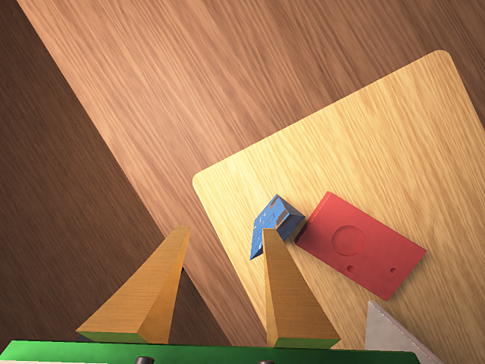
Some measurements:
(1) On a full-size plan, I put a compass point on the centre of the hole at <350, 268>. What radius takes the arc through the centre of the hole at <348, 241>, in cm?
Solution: approx. 3.3cm
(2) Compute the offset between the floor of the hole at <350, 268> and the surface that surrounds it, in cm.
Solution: approx. 0.5cm
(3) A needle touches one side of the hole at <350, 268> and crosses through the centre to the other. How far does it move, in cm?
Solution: approx. 0.8cm
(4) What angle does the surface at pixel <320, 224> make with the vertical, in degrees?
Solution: approx. 90 deg
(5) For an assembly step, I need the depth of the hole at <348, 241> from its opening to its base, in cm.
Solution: approx. 0.4cm
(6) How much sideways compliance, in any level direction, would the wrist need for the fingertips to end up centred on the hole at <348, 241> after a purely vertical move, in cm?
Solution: approx. 13.2cm
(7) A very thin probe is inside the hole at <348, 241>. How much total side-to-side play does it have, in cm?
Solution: approx. 3.7cm
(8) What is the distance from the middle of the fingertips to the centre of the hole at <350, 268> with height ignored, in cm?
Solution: approx. 15.1cm
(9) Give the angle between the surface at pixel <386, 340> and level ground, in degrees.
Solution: approx. 79 deg
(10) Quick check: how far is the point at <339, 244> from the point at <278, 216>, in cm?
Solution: approx. 12.1cm
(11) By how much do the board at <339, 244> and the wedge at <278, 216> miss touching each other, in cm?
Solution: approx. 0.4cm
